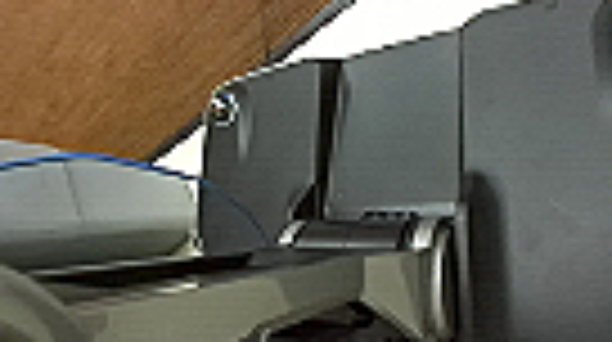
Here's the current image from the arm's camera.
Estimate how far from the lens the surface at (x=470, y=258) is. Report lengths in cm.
39.3 cm
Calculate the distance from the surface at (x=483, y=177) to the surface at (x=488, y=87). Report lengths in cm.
9.9 cm
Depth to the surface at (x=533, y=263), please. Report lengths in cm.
37.3 cm
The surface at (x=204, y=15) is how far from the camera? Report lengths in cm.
97.5 cm
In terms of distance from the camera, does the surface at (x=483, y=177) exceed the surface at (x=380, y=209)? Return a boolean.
false
